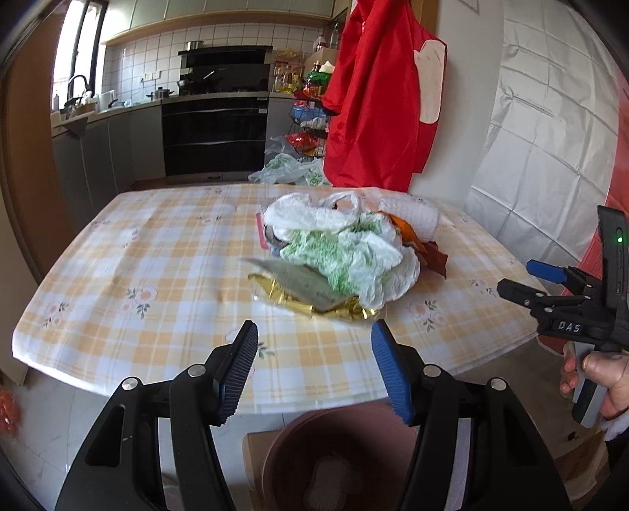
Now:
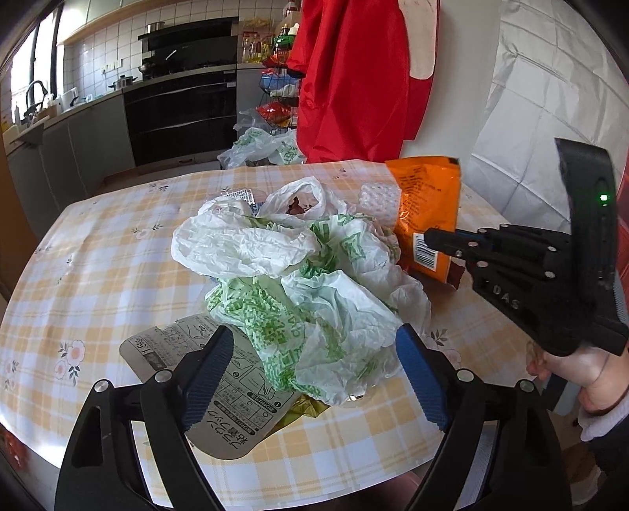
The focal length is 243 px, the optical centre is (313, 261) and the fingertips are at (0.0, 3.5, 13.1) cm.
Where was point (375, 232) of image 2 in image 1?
[388, 220]
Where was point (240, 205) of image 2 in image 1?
[308, 199]
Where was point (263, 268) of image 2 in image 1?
[331, 226]
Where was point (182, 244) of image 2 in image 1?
[277, 212]
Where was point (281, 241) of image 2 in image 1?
[340, 215]
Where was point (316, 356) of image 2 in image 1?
[359, 265]
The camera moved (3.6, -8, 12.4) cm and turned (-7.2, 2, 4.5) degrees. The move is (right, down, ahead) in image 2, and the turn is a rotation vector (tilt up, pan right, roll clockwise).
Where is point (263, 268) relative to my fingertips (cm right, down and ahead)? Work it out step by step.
Match in image 1: (331, 226)
Lens distortion: small
Without the rotation = (331, 226) rotated by (7.2, -2, -4.5) degrees = (319, 193)
Parallax in y = 193 - 268 = -75 px
Pixels from centre = 193 - 261 = -68 px
Depth = (focal length * move down - pixels from centre * move ahead) / parallax = (243 * (-8) - (-68) * 12.4) / (-75) = (-1944 - (-843.2)) / (-75) = -1100.8 / (-75) = 14.7 cm
Right of the camera = (x - centre x) * depth / focal length = (263 - 313) * 14.7 / 243 = -3.0 cm
Down from the camera = (y - centre y) * depth / focal length = (268 - 261) * 14.7 / 243 = 0.4 cm
Offset = (right, down, depth) - fingertips = (-3.0, 0.4, 14.7) - (0.0, 3.5, 13.1) = (-3.0, -3.1, 1.6) cm
Between the fingers? no
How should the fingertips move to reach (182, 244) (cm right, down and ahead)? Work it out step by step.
Match in image 1: (277, 212)
Lens distortion: too large to triangulate
Depth by eye ~ 16.0 cm
Right of the camera ~ -9.6 cm
Down from the camera ~ -1.2 cm
Offset = (right, down, depth) - fingertips = (-9.6, -1.2, 16.0) - (0.0, 3.5, 13.1) = (-9.6, -4.7, 2.9) cm
Between the fingers? no
